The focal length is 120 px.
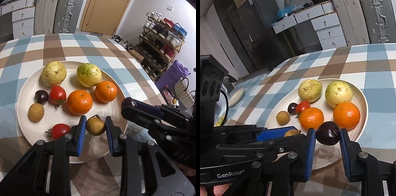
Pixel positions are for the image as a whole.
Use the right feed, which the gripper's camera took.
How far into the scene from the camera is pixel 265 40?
185.8 cm

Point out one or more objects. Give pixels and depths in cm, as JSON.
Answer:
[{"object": "dark plum", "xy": [327, 133], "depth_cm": 11.5}]

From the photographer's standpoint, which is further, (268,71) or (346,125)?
(268,71)

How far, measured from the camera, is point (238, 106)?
0.73 m

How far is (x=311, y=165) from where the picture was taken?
0.270 feet

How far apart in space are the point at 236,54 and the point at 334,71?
295.9 centimetres

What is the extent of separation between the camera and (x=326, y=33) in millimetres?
1370

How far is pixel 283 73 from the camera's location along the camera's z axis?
1.608 ft

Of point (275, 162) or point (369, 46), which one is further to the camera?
point (369, 46)

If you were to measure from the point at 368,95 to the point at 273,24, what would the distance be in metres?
1.86

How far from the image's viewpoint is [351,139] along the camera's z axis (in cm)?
15.3

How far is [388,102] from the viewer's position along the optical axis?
0.559 feet

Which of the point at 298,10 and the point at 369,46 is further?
the point at 298,10

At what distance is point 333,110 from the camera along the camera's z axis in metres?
0.22

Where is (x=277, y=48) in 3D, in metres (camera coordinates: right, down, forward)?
(-0.379, -0.806, 1.875)

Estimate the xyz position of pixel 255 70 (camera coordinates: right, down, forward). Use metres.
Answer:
(-1.028, -0.637, 2.668)

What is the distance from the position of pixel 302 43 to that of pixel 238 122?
6.823 ft

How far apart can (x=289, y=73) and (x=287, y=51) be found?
1703 mm
